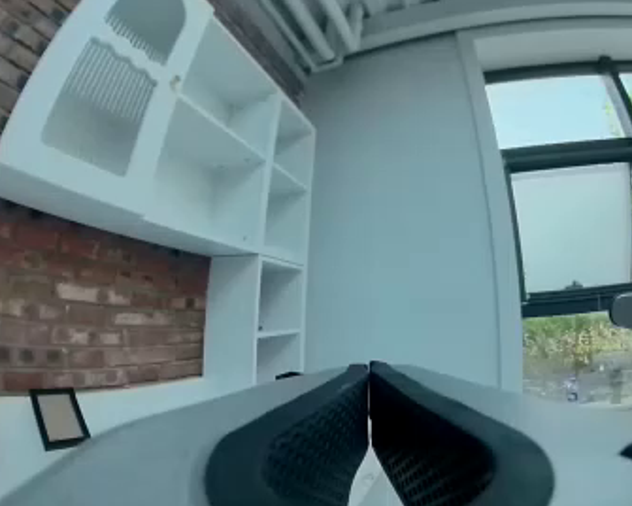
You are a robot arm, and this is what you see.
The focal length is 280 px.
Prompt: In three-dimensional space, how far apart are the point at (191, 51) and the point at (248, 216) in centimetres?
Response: 51.8 cm

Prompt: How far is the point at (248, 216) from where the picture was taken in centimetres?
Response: 94.4 cm

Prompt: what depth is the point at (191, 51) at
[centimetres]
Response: 62.0 cm

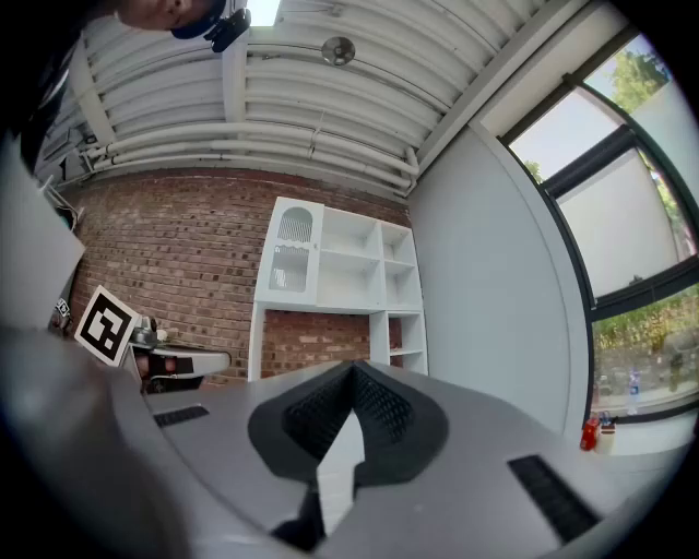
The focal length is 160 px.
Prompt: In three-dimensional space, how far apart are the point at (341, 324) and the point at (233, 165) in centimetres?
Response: 176.4 cm

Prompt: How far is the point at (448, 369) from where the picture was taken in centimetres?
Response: 107.1 cm

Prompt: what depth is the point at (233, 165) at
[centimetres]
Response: 118.4 cm

